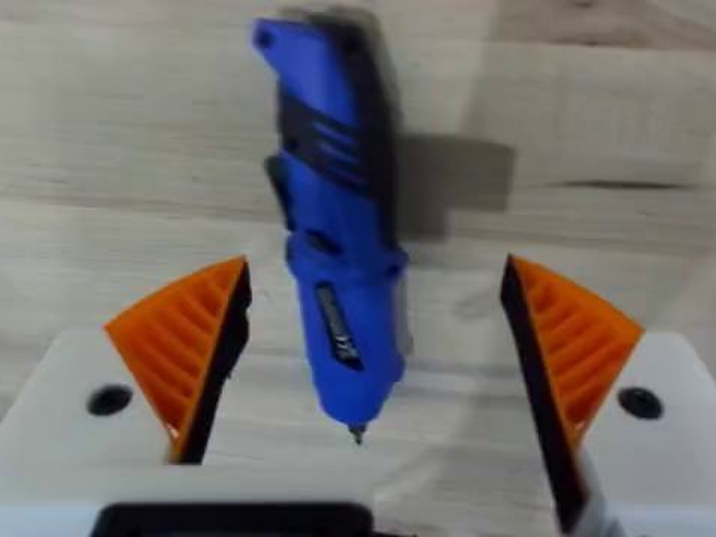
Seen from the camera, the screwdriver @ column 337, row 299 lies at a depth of 10 inches.
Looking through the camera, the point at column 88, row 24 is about 10 inches away.
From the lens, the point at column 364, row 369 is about 11 inches away.
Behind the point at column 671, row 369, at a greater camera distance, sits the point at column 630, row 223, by 5 inches.
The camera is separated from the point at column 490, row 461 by 14 inches.
